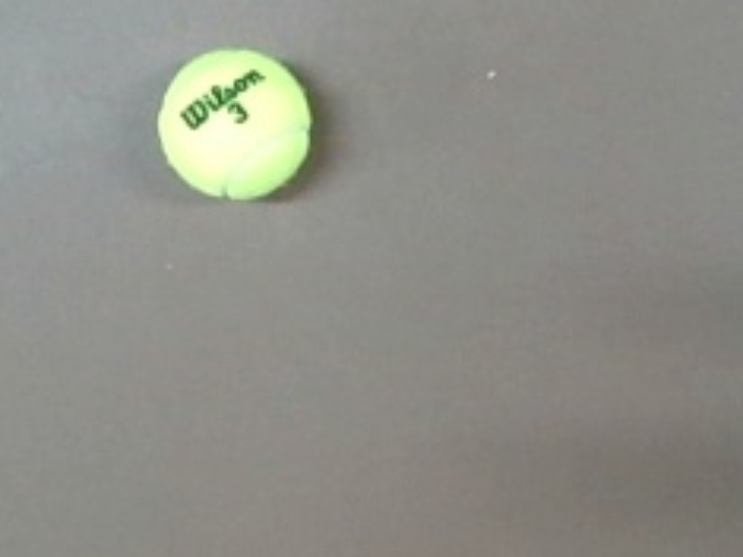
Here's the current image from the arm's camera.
**Question:** What's the actual width across the ball at column 238, row 112?
(a) 6.6 cm (b) 0.8 cm (c) 1.7 cm (d) 3.3 cm
**Answer:** (a) 6.6 cm

**Question:** How far away does the ball at column 238, row 112 sit from the point where this was shot?
(a) 53.8 cm (b) 93.4 cm
**Answer:** (a) 53.8 cm

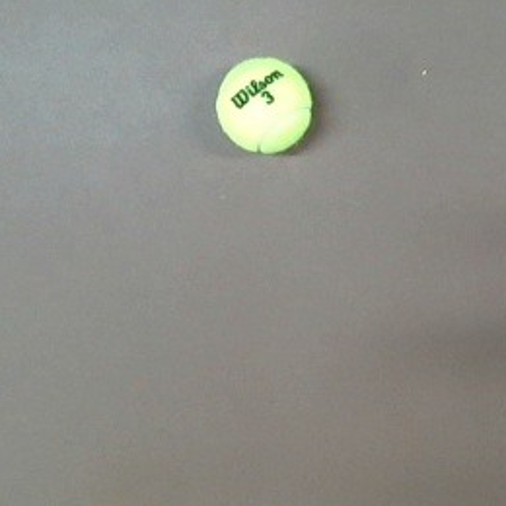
**Question:** How far away does the ball at column 265, row 104 sit from the point where this was shot?
(a) 91.3 cm (b) 52.4 cm
**Answer:** (b) 52.4 cm

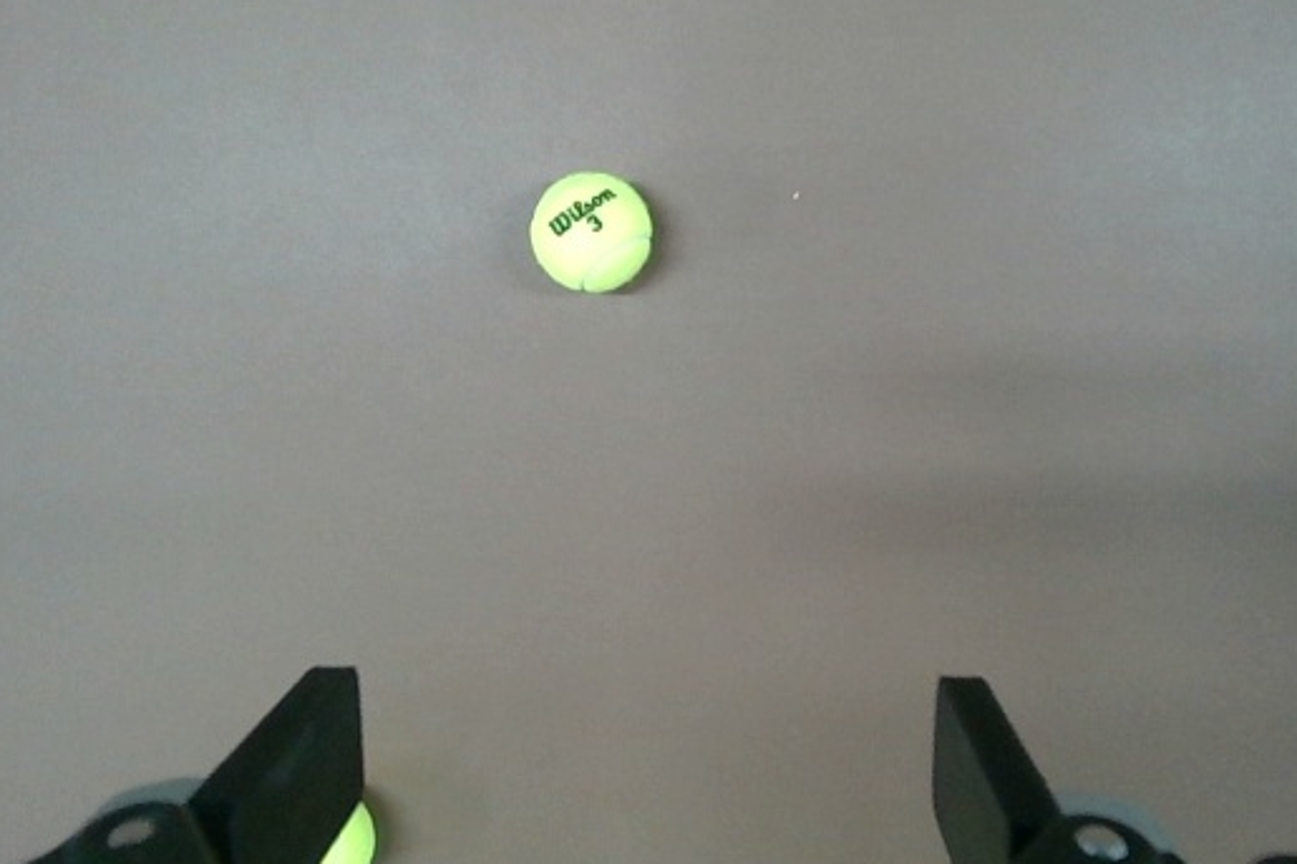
**Question:** How far away does the ball at column 593, row 222 sit from the point where this was shot?
(a) 53.6 cm (b) 86.9 cm
**Answer:** (a) 53.6 cm

